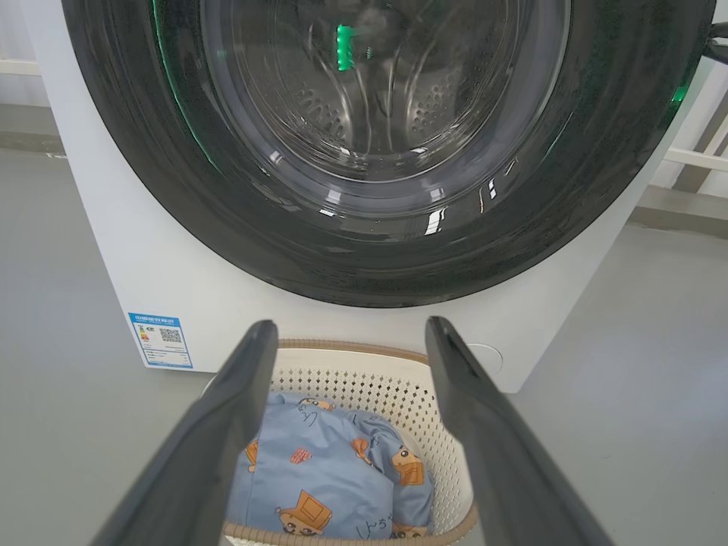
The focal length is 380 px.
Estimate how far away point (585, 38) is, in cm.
27.4
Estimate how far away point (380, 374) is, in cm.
50.9
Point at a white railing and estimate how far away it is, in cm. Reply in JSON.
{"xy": [10, 65], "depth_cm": 101.6}
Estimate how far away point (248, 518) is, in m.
0.368
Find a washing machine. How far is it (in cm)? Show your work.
Pixel: (364, 164)
Endpoints: (81, 196), (639, 196)
Size in the image = 639 - 81 = 558 px
Real size: about 57.5 cm
Distance from the camera = focal length * real size / size in the image = 380 * 57.5 / 558 = 39.2 cm
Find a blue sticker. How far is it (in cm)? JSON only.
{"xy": [158, 331], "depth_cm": 50.3}
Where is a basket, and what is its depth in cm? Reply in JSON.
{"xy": [371, 378], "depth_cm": 51.2}
